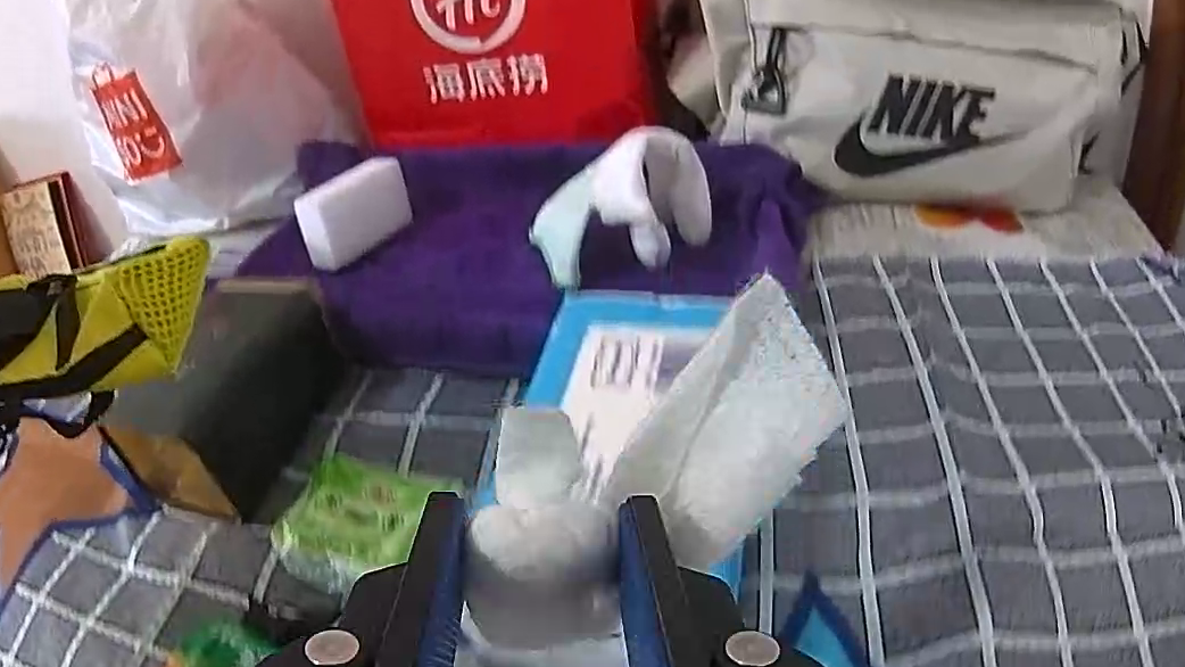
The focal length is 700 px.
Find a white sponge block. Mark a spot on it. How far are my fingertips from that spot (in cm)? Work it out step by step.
Where the fingertips would meet: pixel (547, 530), depth: about 12.9 cm
White sponge block: pixel (354, 212), depth: about 46.9 cm
Ahead = object depth - fingertip depth = 46.9 - 12.9 = 34.0 cm
Right of the fingertips: about -13.1 cm
Down from the fingertips: about -12.3 cm
Straight-line distance = sqrt(ahead^2 + right^2 + down^2) = sqrt(34.0^2 + (-13.1)^2 + (-12.3)^2) = 38.5 cm
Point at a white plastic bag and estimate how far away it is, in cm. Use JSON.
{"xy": [196, 104], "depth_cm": 46.1}
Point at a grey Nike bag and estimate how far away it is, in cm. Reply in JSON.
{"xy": [903, 93], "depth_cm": 40.4}
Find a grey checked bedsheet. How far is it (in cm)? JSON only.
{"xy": [1061, 499], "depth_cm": 24.4}
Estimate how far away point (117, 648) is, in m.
0.259
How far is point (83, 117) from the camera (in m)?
0.529
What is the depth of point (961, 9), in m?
0.379
